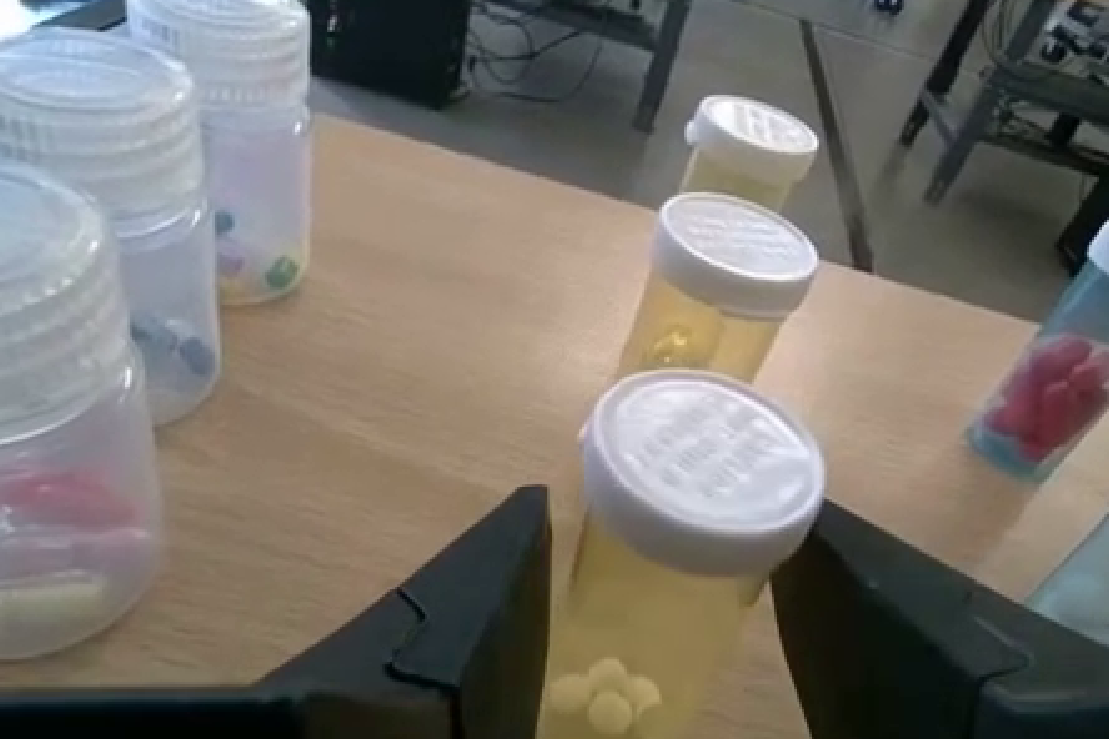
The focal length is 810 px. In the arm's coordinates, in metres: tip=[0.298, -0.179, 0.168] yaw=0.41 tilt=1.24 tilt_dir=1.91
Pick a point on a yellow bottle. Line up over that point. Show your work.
Yellow bottle: pixel (673, 582)
Going straight down, the gripper lands at: (673, 515)
Error right in the picture ≈ -0.007 m
Error up in the picture ≈ -0.024 m
Picture right, in the arm's axes = (cos(yaw), sin(yaw)) = (cos(0.41), sin(0.41)) = (0.917, 0.399)
Picture up, in the arm's axes = (-sin(yaw), cos(yaw)) = (-0.399, 0.917)
Move = error right × picture right + error up × picture up = -0.007 × (0.917, 0.399) + (-0.024) × (-0.399, 0.917) = (0.003, -0.025) m
Goal = tip + move = (0.298, -0.179) + (0.003, -0.025) = (0.301, -0.204) m
Length of the move = √(0.003² + (-0.025)²) = 0.025 m
Already lined up (within 0.02 m)? 0.025 ≥ 0.02, so no
